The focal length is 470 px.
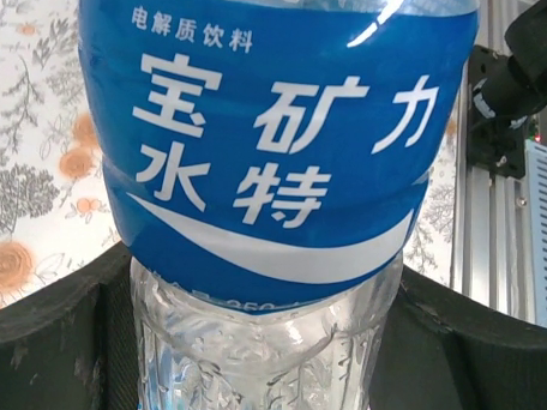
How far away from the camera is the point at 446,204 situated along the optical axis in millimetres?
510

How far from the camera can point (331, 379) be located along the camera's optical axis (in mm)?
102

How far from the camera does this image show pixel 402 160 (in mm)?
67

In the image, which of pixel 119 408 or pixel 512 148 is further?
pixel 512 148

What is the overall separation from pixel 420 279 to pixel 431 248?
0.399 metres

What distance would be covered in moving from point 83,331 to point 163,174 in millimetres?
40

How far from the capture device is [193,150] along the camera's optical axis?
5.9 cm

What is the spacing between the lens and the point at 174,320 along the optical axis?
0.302 ft

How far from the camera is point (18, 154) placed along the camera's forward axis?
1.320ft

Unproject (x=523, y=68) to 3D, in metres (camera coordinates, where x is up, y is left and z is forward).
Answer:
(0.145, -0.266, 0.505)

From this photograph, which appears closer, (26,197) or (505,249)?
(26,197)

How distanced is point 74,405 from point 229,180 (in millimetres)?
53

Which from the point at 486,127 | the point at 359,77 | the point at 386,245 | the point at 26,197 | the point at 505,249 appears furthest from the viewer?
the point at 486,127

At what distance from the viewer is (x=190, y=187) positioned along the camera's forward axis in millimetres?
63

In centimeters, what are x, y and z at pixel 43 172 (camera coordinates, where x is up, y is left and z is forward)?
(2.9, 20.3, 40.2)

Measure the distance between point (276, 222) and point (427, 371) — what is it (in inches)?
1.48

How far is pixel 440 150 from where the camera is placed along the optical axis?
21.40 inches
